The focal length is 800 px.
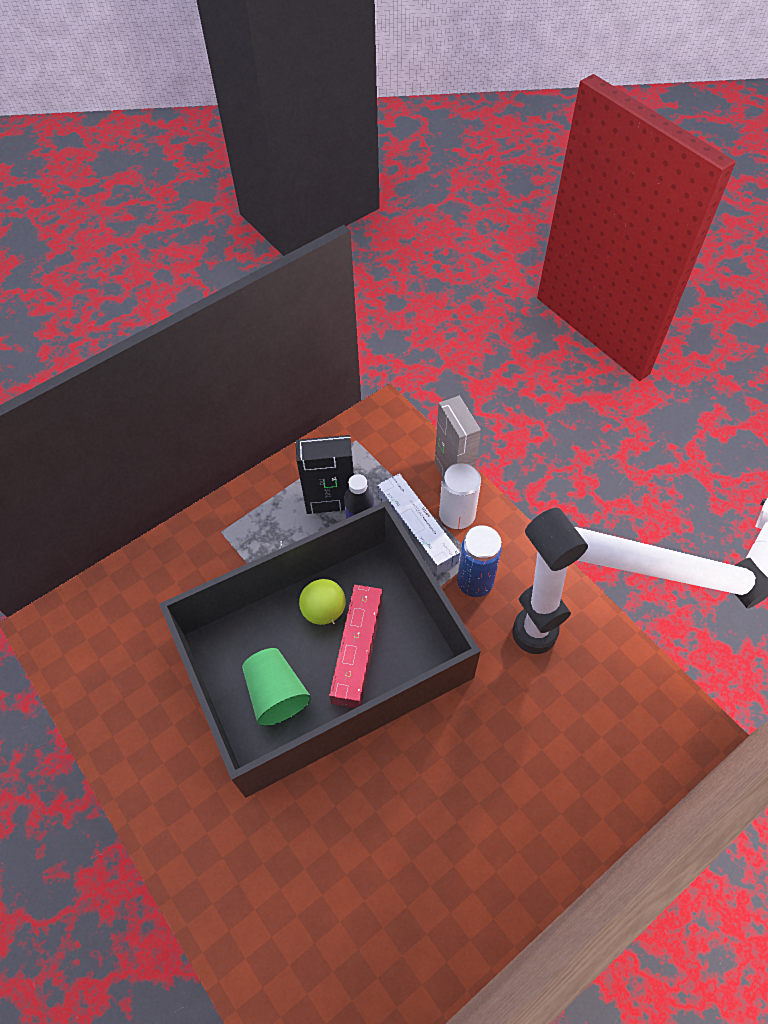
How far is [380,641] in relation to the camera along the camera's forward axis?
1331 millimetres

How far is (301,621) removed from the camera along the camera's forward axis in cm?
135.1

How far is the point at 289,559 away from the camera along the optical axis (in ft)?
4.31

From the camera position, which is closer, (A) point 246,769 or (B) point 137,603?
(A) point 246,769

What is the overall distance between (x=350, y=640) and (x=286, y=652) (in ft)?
0.38

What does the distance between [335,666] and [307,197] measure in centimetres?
181.8

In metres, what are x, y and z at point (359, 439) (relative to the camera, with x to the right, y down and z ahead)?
(-0.047, -0.140, 1.551)

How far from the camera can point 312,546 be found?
131.5 centimetres

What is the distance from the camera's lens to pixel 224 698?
1.28 m

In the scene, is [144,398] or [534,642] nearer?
[534,642]

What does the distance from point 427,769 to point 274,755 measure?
25.0cm

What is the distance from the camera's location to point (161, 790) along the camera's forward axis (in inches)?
47.92

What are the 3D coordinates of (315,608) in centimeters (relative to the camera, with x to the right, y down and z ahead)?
(-11.0, 15.5, 129.1)

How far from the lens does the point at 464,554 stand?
127.3 cm

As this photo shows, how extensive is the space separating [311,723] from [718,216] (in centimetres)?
242.6

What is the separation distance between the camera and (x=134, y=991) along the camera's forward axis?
1.63 meters

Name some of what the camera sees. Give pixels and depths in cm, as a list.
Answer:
- box (455, 435): 134.2 cm

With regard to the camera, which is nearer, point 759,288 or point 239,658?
point 239,658
